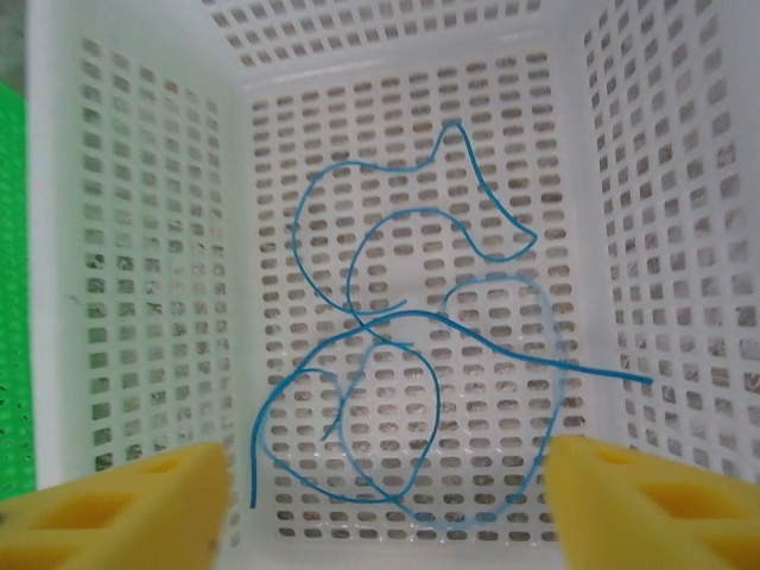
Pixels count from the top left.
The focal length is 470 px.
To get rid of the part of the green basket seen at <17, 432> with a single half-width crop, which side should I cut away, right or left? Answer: Left.
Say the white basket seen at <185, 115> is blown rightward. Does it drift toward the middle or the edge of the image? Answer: The middle.
